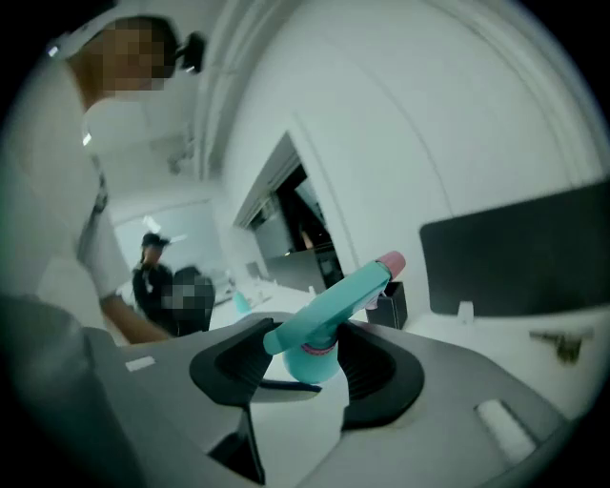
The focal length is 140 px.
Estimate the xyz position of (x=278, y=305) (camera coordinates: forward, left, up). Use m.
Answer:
(0.751, 0.147, -0.331)

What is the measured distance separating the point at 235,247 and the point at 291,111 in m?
2.200

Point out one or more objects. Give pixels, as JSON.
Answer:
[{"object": "person", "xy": [157, 277]}]

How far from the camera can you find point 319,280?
25.72 inches

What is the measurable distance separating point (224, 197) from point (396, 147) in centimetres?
270.6

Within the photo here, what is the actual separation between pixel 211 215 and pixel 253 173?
59.59 inches

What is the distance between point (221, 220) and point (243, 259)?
79.4cm

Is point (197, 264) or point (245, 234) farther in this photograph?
point (245, 234)

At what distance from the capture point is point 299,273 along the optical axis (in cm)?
78.5

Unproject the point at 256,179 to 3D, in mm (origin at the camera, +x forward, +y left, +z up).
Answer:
(1212, 446, 605)

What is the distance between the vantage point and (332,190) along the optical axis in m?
0.698

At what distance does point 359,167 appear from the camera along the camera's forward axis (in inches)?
21.87

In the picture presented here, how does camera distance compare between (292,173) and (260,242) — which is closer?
(292,173)

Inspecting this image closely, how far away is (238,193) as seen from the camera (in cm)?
166.3

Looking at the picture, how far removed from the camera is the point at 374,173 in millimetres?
522

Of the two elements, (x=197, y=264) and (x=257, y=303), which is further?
(x=197, y=264)

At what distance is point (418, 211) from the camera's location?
0.440 meters

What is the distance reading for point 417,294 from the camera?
1.663 feet
